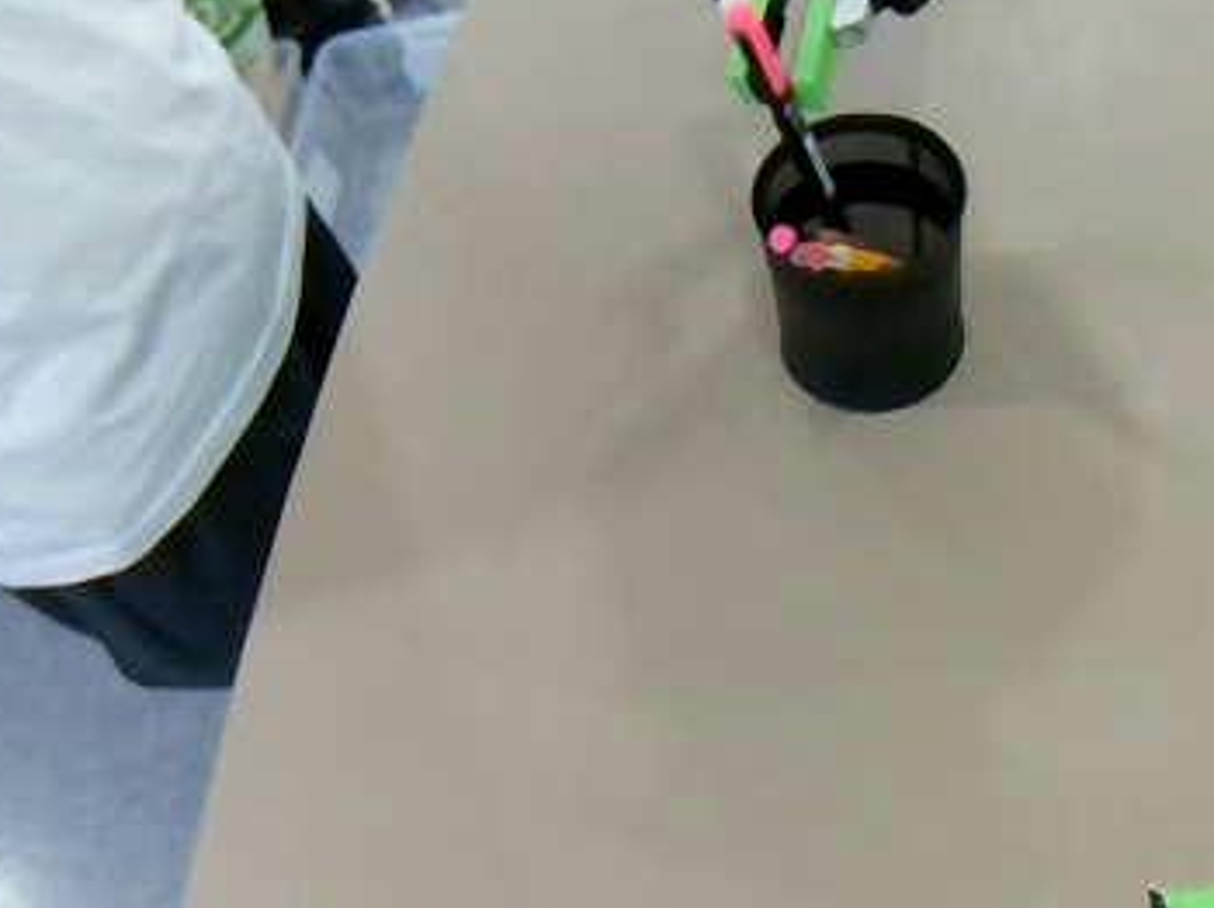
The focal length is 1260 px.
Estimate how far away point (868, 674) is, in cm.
49.6
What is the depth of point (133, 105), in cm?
55.8
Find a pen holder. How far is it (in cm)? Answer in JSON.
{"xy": [868, 341], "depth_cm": 49.0}
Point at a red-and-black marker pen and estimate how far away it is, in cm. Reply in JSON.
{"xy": [768, 81], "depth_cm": 40.0}
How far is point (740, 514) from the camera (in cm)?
52.8
